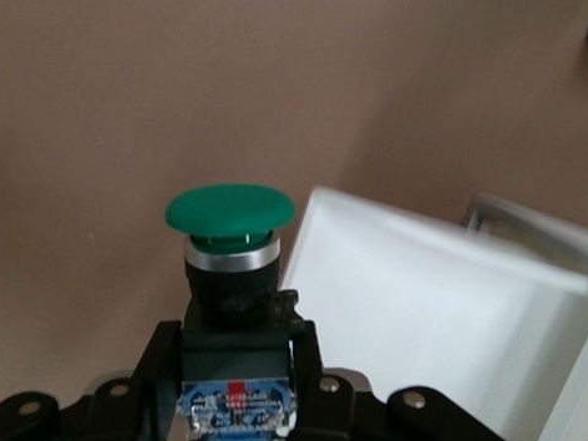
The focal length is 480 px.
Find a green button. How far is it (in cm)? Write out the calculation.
Location: (229, 218)
Edge pixels: (166, 218), (292, 218)
Span in pixels = 292 - 166 = 126 px
True span ≈ 3.7 cm
Distance = focal length × true span / span in pixels = 480 × 3.7 / 126 = 14.1 cm
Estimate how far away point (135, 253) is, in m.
0.375
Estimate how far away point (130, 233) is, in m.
0.372
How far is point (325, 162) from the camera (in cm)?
36.1
